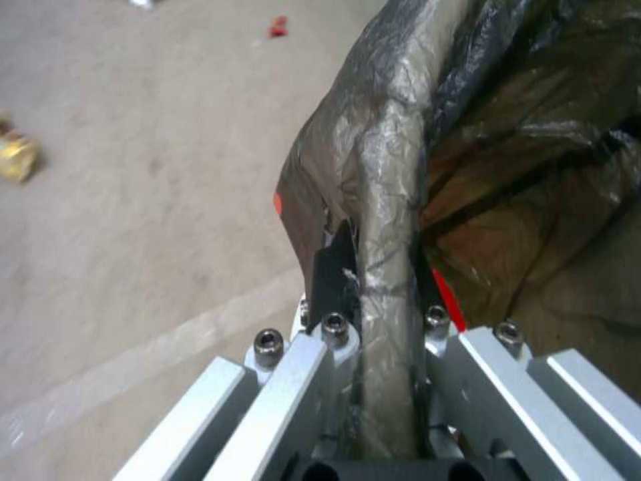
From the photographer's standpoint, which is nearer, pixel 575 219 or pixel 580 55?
pixel 580 55

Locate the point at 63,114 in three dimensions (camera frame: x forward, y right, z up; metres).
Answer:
(0.717, -0.562, 0.215)

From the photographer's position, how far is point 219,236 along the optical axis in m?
0.591

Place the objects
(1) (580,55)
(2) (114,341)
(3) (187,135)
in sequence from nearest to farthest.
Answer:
(1) (580,55) < (2) (114,341) < (3) (187,135)

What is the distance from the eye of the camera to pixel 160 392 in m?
0.475

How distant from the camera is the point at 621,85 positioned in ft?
0.593

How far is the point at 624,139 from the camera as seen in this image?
20.1cm

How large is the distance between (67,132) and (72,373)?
1.380 ft

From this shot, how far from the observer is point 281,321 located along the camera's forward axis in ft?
1.725

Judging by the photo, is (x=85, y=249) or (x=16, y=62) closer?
(x=85, y=249)

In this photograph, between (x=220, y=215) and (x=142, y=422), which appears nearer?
(x=142, y=422)

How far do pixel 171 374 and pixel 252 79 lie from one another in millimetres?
540

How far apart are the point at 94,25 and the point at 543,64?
1.062m

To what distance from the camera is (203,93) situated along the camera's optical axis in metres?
0.760

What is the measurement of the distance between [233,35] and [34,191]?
524 millimetres

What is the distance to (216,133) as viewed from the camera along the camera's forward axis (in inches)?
27.70

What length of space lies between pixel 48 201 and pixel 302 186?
674mm

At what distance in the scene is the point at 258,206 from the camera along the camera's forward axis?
62.3 centimetres

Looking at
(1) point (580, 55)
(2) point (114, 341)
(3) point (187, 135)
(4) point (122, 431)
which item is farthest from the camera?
(3) point (187, 135)

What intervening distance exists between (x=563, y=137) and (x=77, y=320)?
2.093ft

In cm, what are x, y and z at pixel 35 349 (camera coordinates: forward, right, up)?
(49.6, -43.1, -11.9)

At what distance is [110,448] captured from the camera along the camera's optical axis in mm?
442

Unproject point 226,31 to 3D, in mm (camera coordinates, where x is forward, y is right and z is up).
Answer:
(873, -248, 429)
